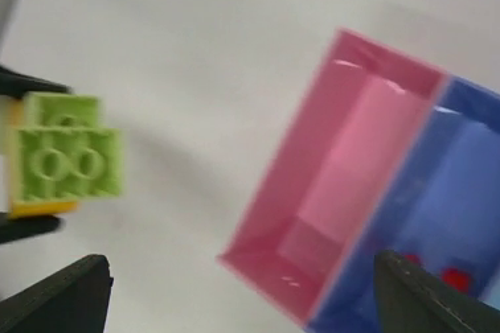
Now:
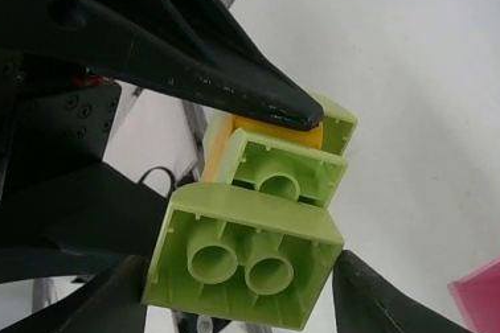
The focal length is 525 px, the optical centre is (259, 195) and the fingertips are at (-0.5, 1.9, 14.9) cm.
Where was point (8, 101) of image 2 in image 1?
out of view
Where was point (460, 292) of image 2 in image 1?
[231, 262]
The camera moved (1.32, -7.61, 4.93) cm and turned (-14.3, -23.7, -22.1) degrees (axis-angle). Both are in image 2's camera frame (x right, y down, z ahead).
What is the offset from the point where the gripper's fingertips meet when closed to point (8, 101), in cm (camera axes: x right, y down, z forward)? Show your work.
Match in image 1: out of view, so can't triangulate
Estimated depth: about 16.8 cm
Right of the camera = (x - centre x) * depth / focal length = (8 - 259) * 16.8 / 525 = -8.0 cm
Down from the camera = (y - centre y) * depth / focal length = (101 - 195) * 16.8 / 525 = -3.0 cm
From the fingertips = (right, down, depth) - fingertips = (-8.0, -3.0, 16.8) - (-0.5, 1.9, 14.9) = (-7.5, -4.9, 1.9) cm
Between the fingers? no
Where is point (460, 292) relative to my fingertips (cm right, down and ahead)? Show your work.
Match in image 1: (231, 262)
Lens distortion: small
With the camera's turn undone = (231, 262) rotated by (14.3, 23.7, 22.1) degrees = (453, 159)
Parallax in y = 159 - 292 = -133 px
Pixels from centre = 159 - 195 = -36 px
Depth = (focal length * move down - pixels from centre * move ahead) / parallax = (525 * (-7.61) - (-36) * 4.93) / (-133) = (-3995.25 - (-177.48)) / (-133) = -3817.77 / (-133) = 28.7 cm
Right of the camera = (x - centre x) * depth / focal length = (460 - 259) * 28.7 / 525 = 11.0 cm
Down from the camera = (y - centre y) * depth / focal length = (292 - 195) * 28.7 / 525 = 5.3 cm
From the fingertips = (right, down, depth) - fingertips = (11.0, 5.3, 28.7) - (-0.5, 1.9, 14.9) = (11.5, 3.4, 13.8) cm
Between the fingers? no
